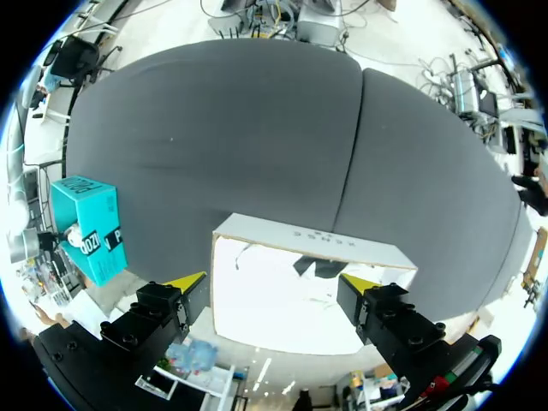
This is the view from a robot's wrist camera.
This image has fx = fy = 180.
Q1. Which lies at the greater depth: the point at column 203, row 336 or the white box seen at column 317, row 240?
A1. In terms of distance to the camera, between the point at column 203, row 336 and the white box seen at column 317, row 240 the larger belongs to the point at column 203, row 336.

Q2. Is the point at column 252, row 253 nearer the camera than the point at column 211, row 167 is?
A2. Yes.

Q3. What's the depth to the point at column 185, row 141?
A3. The z-distance from the camera to the point at column 185, row 141 is 333 mm.

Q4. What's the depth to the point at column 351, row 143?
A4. From the lens, the point at column 351, row 143 is about 305 mm away.

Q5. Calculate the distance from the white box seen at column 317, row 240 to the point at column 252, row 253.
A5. The distance separating the white box seen at column 317, row 240 and the point at column 252, row 253 is roughly 115 mm.

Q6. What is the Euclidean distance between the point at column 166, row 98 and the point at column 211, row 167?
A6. From the point at column 166, row 98 to the point at column 211, row 167 it is 220 mm.

